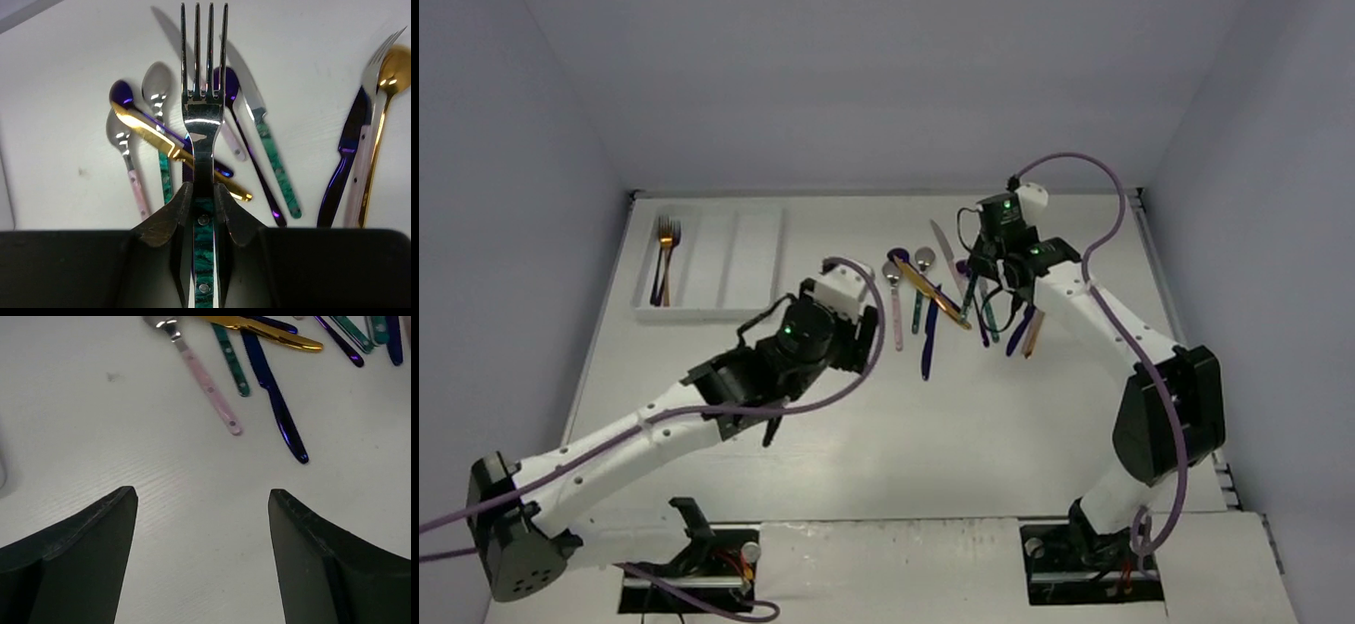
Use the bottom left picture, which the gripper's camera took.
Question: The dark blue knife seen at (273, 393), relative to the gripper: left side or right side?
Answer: Right

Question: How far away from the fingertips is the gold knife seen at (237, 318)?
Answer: 328 millimetres

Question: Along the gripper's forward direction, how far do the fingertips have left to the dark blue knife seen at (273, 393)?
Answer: 226 millimetres

